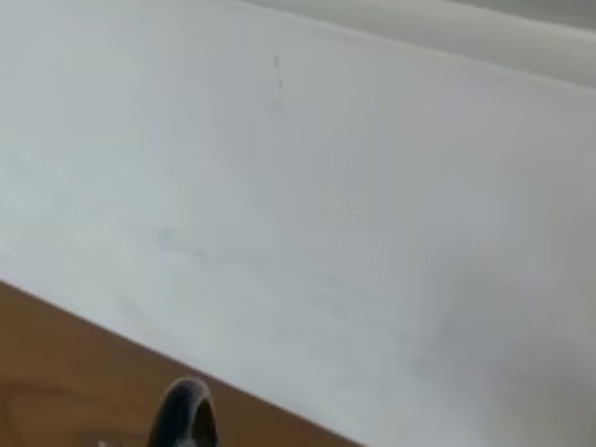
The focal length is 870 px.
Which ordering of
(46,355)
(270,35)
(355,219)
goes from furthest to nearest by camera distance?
1. (46,355)
2. (355,219)
3. (270,35)

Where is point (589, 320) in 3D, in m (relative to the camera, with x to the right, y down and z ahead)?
(0.156, 0.054, 0.510)

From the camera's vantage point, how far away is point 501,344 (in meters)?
0.551

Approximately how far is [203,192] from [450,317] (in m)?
0.176

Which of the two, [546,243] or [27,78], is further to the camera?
[27,78]

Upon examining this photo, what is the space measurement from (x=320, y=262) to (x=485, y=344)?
0.367 feet

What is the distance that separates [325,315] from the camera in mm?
606

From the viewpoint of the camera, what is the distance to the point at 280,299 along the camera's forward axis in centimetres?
61.5

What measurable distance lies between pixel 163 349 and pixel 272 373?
106 millimetres

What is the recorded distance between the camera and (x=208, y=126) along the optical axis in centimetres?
53.8

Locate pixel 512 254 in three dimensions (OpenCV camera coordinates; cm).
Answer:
(11.5, 1.7, 50.4)

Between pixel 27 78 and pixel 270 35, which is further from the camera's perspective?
pixel 27 78

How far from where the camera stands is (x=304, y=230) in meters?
0.561

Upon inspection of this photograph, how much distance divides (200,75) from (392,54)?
12.2 cm

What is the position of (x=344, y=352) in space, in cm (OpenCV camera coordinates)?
(3.0, 9.1, 62.1)

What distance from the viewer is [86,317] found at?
753mm

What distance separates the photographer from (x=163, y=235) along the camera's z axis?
2.066ft

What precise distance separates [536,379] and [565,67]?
21.5 cm

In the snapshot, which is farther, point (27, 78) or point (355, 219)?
point (27, 78)

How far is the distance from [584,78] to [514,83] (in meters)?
0.030

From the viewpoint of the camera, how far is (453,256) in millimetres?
522

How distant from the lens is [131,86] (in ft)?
1.787

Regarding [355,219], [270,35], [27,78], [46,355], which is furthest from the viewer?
[46,355]
